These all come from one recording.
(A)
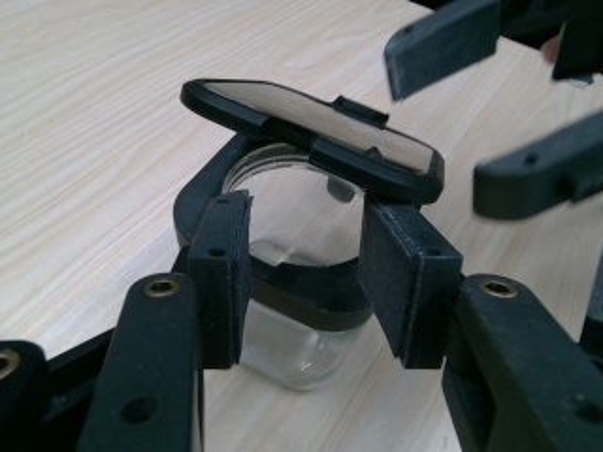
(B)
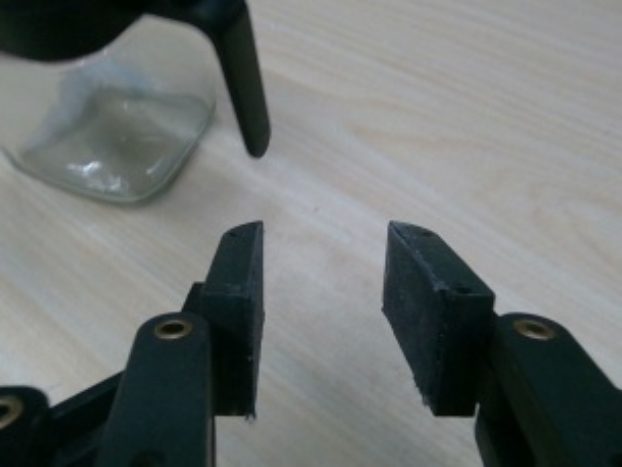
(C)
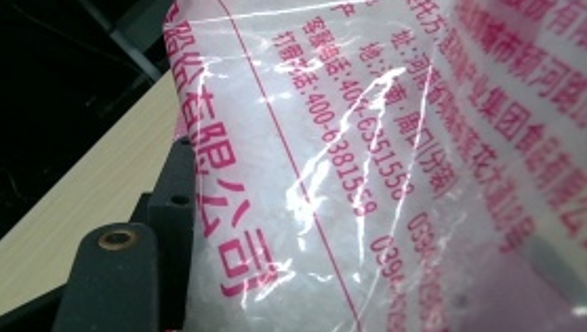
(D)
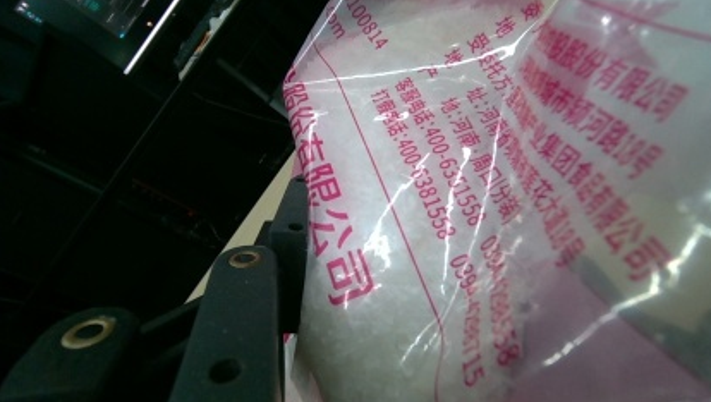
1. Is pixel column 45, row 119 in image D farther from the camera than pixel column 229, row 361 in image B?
yes
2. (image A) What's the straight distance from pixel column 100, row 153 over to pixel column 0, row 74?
12.1 centimeters
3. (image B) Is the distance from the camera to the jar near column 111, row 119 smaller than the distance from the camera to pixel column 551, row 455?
no
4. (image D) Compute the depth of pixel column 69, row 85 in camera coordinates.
121.4 centimeters
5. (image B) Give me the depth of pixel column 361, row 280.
15.5 centimeters
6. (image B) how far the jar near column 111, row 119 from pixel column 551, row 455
19.6 centimeters
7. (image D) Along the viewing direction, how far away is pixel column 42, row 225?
117.7 centimeters
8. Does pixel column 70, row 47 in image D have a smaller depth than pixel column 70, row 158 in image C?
yes
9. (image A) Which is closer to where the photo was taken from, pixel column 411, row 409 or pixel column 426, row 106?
pixel column 411, row 409
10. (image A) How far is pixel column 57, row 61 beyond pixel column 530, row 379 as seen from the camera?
25.2 centimeters
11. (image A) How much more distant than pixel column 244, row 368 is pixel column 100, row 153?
7.0 centimeters
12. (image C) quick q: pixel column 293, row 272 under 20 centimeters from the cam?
yes
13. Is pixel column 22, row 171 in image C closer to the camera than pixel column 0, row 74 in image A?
no
